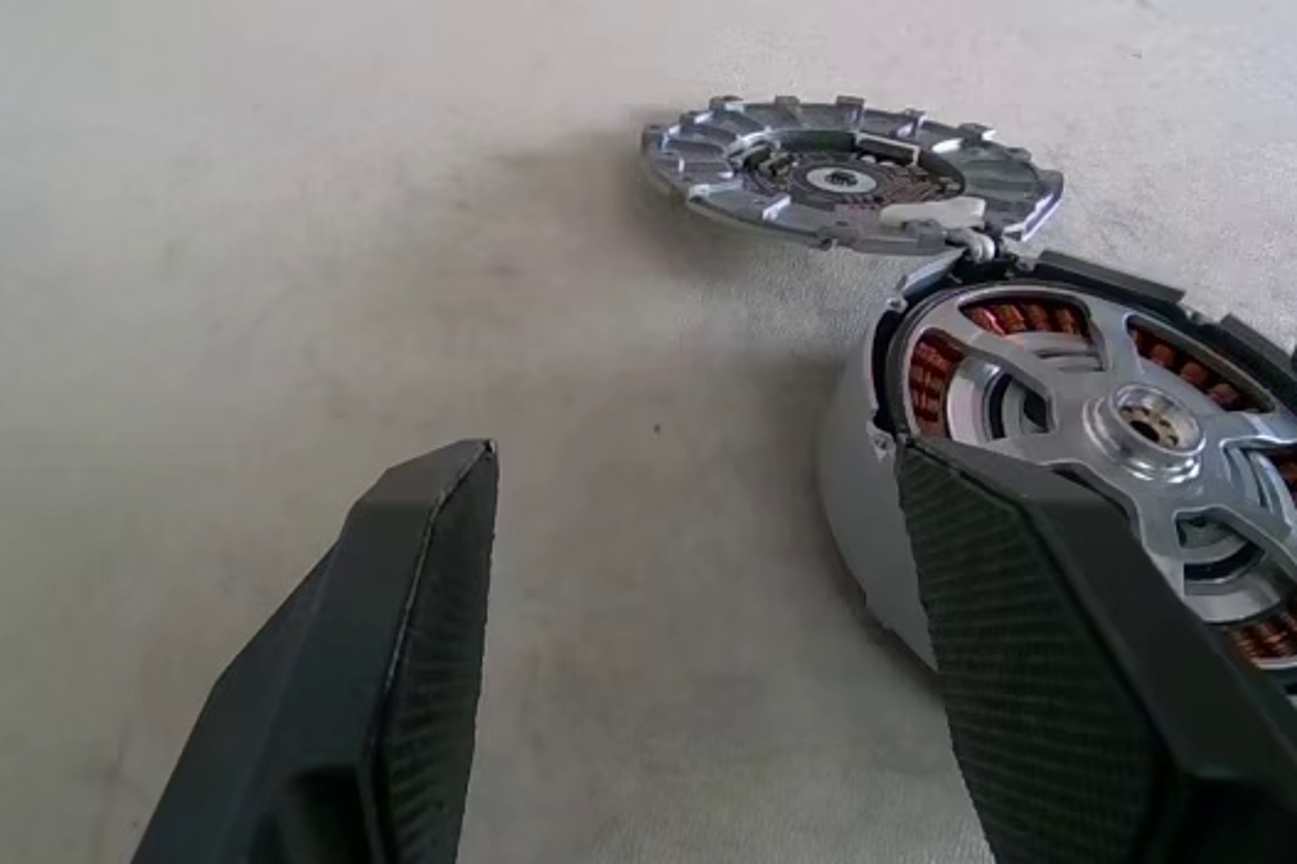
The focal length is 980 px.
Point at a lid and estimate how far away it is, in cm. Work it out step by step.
Position in the image: (855, 176)
Endpoints: (646, 134), (1047, 214)
Span in pixels = √((1047 − 646)² + (214 − 134)²) = 409 px
Real span ≈ 8.6 cm
Distance = focal length × real span / span in pixels = 980 × 8.6 / 409 = 20.6 cm
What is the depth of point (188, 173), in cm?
20.3
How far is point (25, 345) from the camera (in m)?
0.165
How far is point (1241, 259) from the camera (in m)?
0.247
